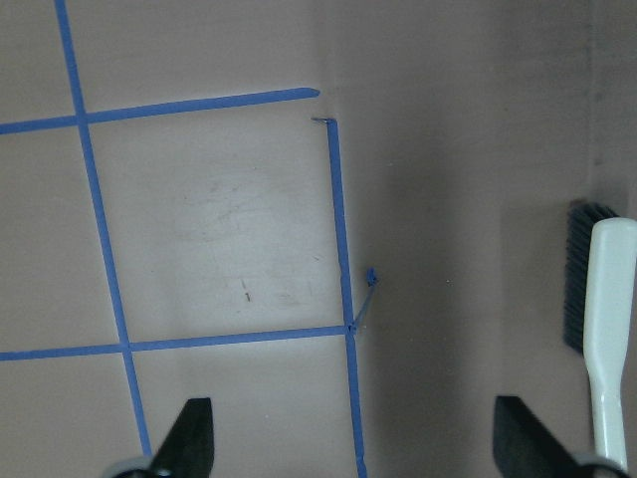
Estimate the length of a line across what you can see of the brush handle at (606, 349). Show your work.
Actual size ≈ 22.3 cm
Edge pixels: (602, 455), (613, 218)
Size in pixels = √((613 − 602)² + (455 − 218)²) = 237 px
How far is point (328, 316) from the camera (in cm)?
47.9
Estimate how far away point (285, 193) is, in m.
0.454
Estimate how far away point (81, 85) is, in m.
0.440
